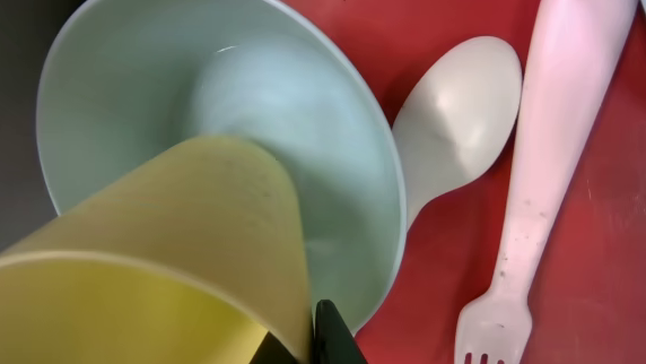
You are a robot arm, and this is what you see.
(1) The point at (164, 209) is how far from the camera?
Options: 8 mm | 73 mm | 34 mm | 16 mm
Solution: 73 mm
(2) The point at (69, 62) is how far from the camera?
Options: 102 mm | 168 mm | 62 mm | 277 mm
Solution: 102 mm
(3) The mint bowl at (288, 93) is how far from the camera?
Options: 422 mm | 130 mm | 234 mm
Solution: 130 mm
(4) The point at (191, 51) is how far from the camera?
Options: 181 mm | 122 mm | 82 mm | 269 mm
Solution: 122 mm
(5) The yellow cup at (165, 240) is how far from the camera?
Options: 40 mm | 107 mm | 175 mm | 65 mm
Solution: 65 mm
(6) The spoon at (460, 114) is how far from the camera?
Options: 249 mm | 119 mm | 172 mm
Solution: 119 mm
